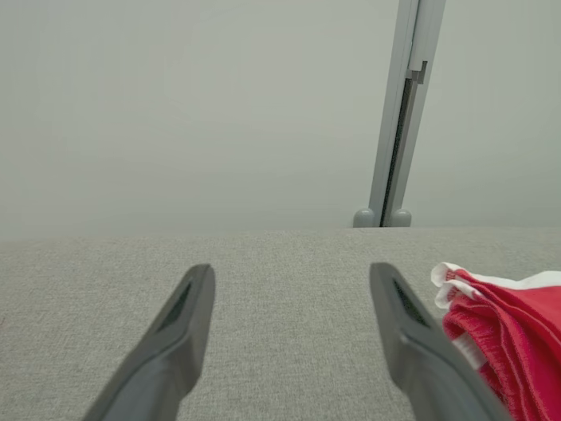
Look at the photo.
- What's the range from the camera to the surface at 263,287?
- 0.312 metres
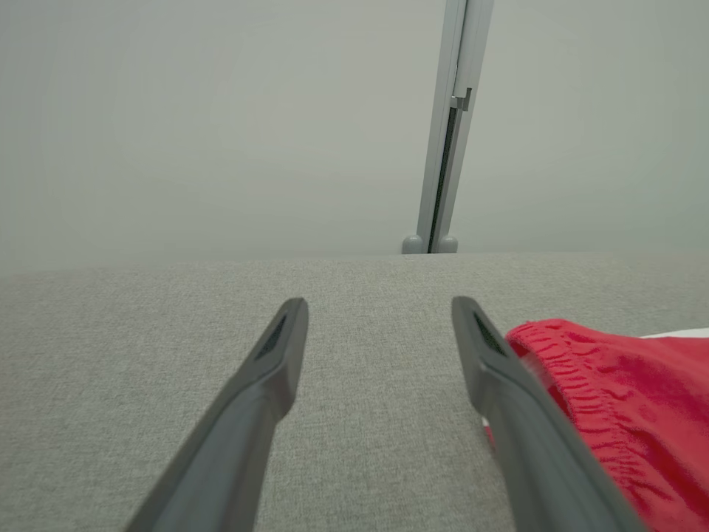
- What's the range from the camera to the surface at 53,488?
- 0.163 metres
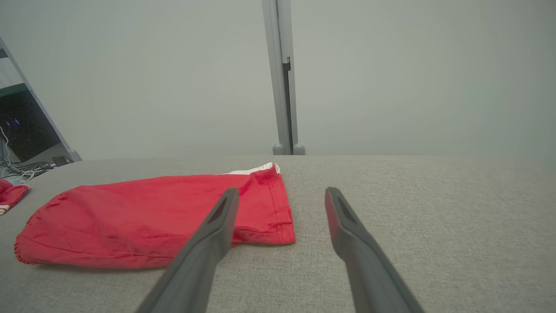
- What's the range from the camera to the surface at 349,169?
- 0.351 metres
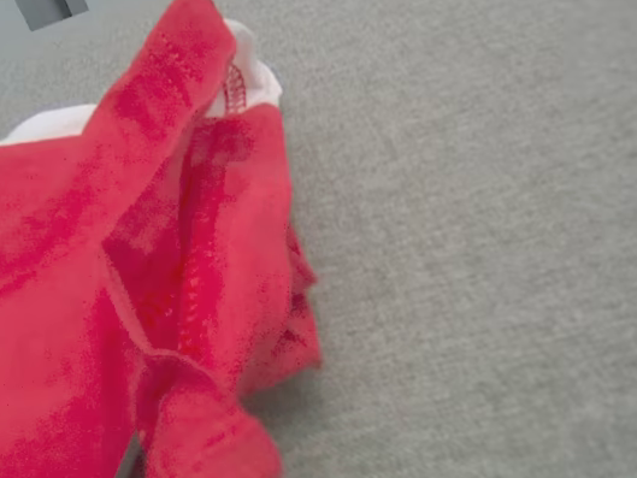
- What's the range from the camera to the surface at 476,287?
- 0.125 metres
